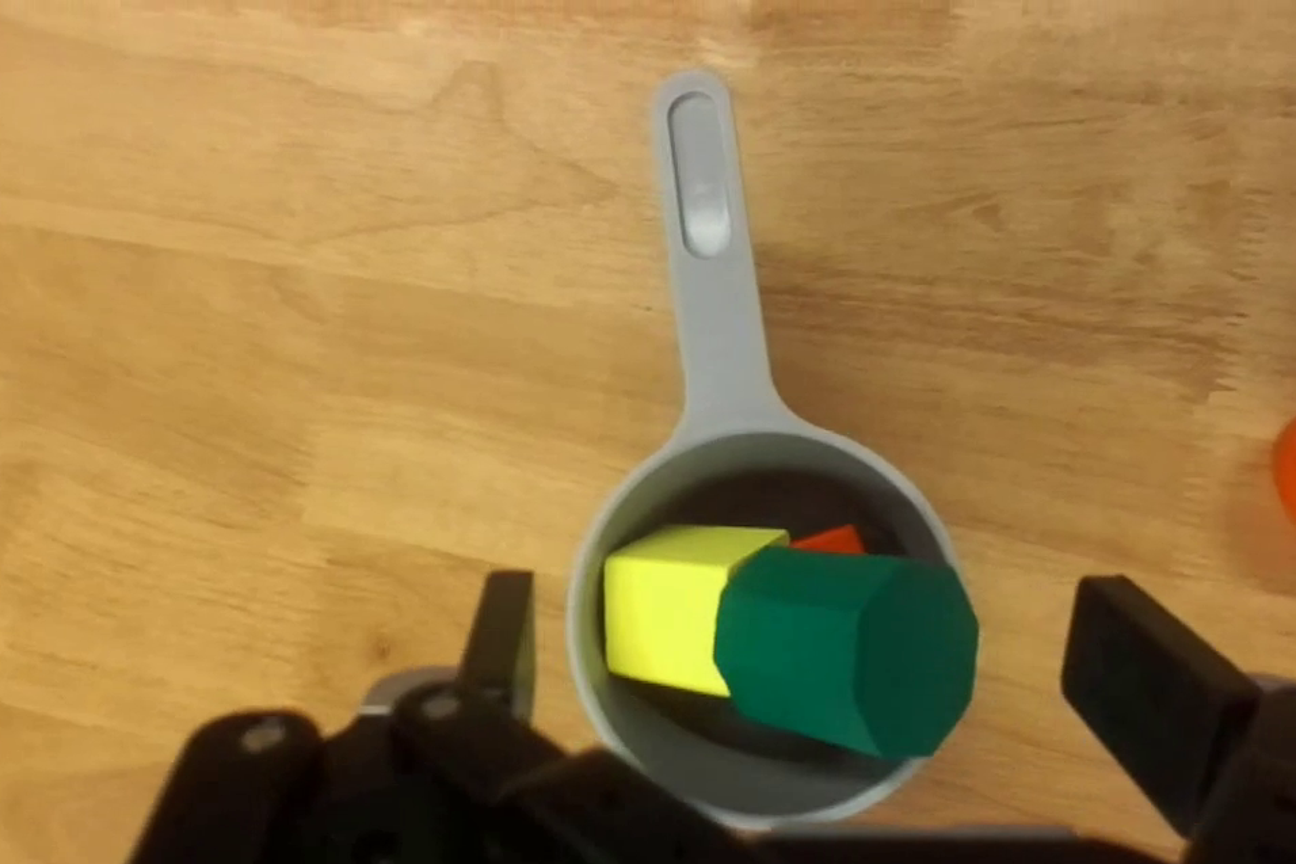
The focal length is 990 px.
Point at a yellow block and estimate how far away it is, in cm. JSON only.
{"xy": [677, 611], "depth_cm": 21.7}
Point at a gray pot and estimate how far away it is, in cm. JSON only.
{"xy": [690, 771], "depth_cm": 22.7}
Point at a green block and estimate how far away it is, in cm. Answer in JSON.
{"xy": [841, 651], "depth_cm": 17.8}
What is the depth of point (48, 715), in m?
0.32
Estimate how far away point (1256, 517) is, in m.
0.25
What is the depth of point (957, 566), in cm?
20.6
